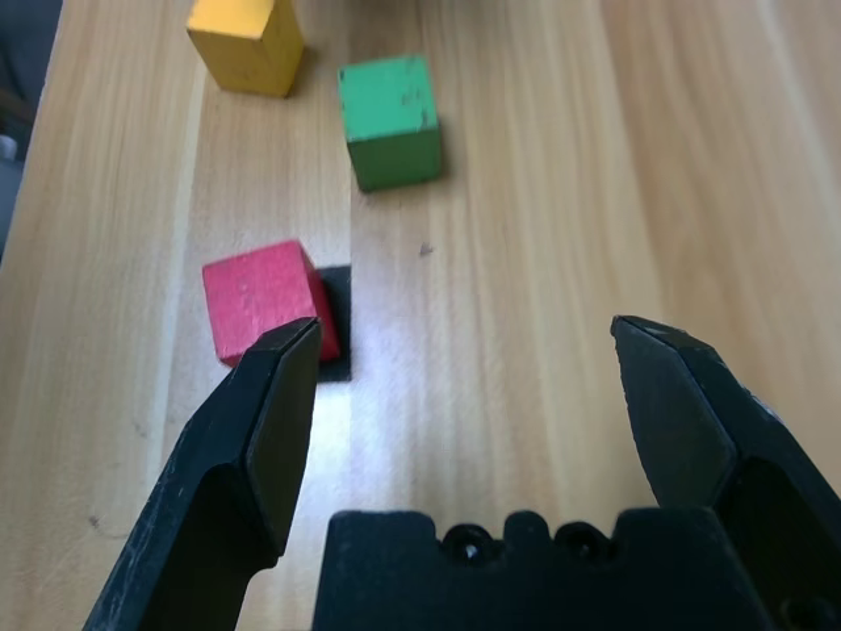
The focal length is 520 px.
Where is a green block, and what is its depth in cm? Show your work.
Position in the image: (392, 132)
Edges: (380, 60), (401, 185)
Apparent size = √((401 - 380)² + (185 - 60)²) = 127 px
Real size ≈ 5.5 cm
Depth = focal length · real size / apparent size = 520 · 5.5 / 127 = 22.5 cm
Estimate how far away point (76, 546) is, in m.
0.20
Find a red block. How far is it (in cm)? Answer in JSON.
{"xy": [267, 288], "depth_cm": 19.5}
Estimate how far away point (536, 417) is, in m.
0.21
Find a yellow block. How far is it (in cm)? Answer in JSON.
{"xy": [250, 42], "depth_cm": 24.1}
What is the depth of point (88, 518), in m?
0.20
